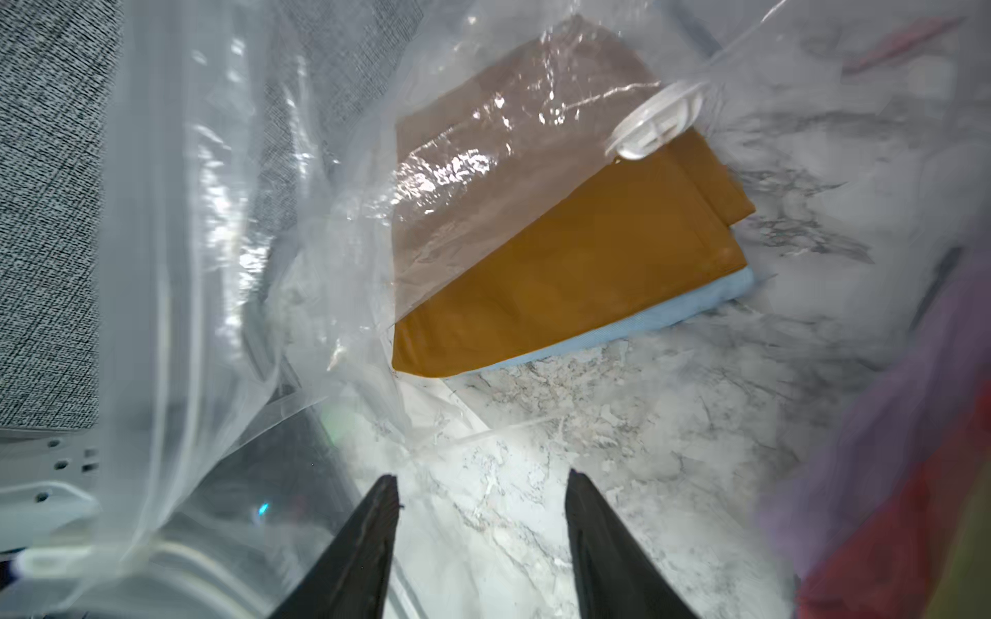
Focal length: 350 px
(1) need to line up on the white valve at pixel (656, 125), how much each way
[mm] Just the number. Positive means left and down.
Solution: (-81, -84)
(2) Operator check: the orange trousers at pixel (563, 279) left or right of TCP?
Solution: right
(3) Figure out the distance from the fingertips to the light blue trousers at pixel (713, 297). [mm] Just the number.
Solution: 219
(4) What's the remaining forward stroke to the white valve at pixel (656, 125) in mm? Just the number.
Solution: 121
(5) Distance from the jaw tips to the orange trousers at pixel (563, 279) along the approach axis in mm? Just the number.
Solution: 185
